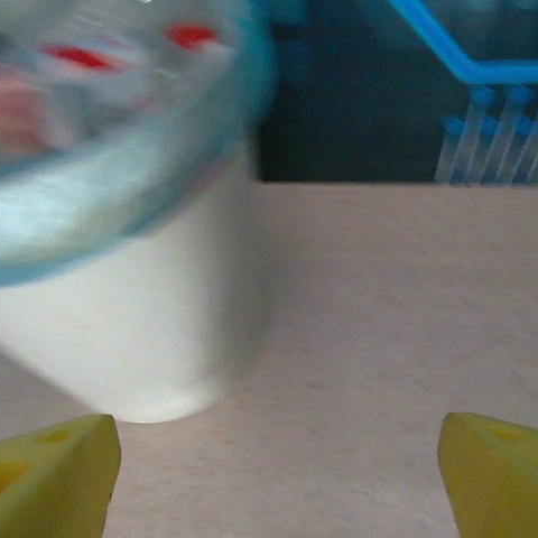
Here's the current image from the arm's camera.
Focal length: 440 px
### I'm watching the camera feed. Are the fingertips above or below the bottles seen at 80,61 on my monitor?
In the image, the fingertips are below the bottles seen at 80,61.

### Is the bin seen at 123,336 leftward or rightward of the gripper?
I'm going with left.

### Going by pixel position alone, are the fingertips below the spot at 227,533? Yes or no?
No.

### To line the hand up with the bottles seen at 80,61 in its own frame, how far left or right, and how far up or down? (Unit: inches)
Move 4.0 in left and 2.8 in up.

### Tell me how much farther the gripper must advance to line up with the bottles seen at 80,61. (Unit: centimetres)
About 18.0 cm.

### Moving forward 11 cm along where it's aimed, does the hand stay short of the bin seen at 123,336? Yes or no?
yes

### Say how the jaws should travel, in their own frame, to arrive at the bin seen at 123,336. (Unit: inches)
The gripper should go 3.7 in left, 3.3 in down and 6.2 in forward.

